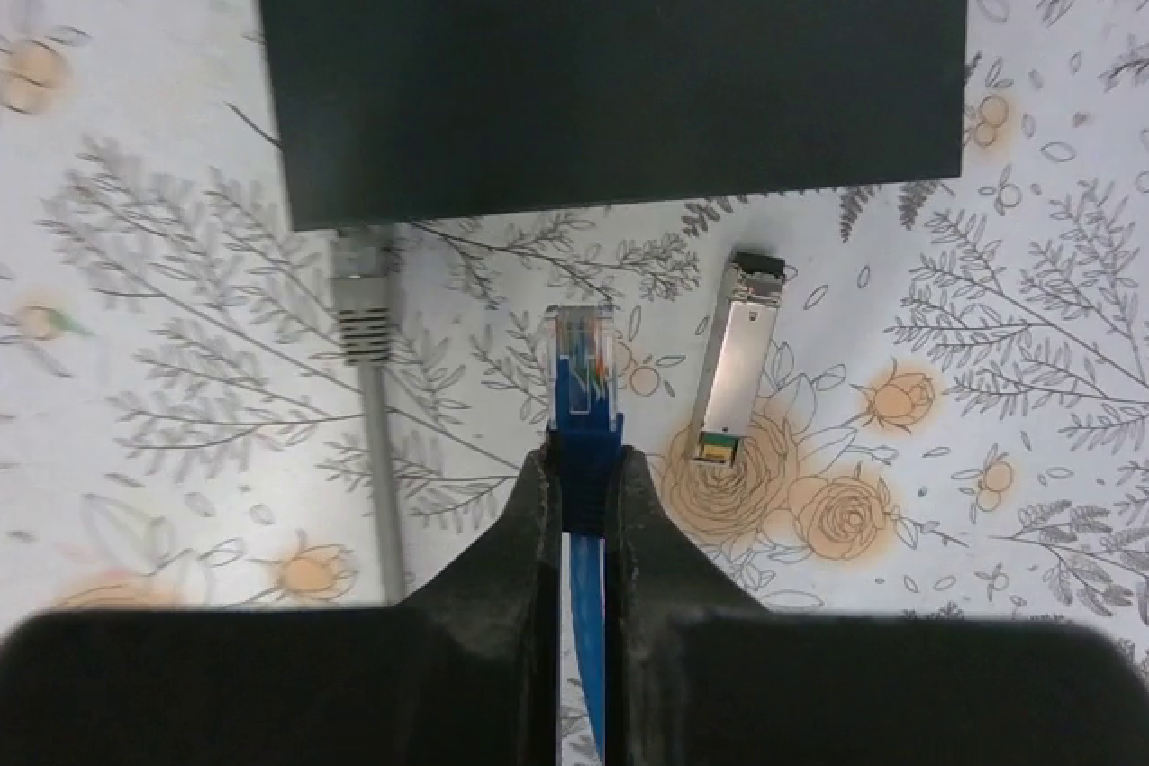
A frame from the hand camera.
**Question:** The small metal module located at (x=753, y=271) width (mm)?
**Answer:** 15 mm

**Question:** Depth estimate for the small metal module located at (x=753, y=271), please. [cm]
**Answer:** 20.2 cm

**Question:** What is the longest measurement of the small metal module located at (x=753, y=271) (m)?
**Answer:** 0.057 m

